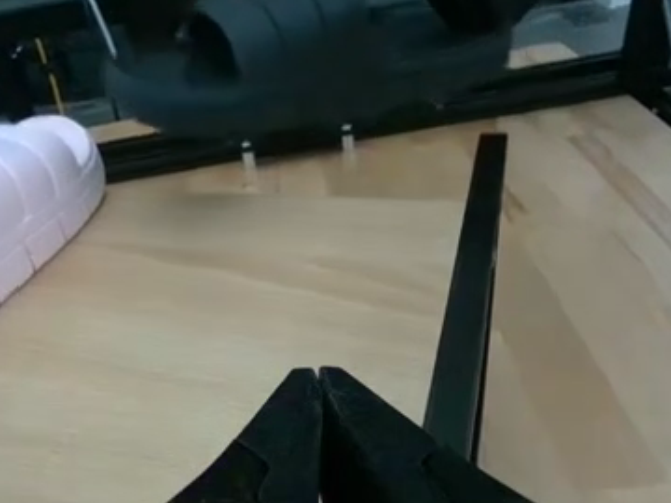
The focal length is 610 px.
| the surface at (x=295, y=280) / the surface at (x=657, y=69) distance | 0.563 metres |
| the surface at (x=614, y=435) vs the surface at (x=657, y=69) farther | the surface at (x=657, y=69) |
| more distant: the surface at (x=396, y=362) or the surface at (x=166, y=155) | the surface at (x=166, y=155) |
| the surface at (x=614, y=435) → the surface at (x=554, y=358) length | 0.062 metres |
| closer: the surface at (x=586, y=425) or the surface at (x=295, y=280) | the surface at (x=295, y=280) |
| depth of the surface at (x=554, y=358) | 0.398 metres |
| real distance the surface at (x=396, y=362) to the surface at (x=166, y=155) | 0.536 metres |
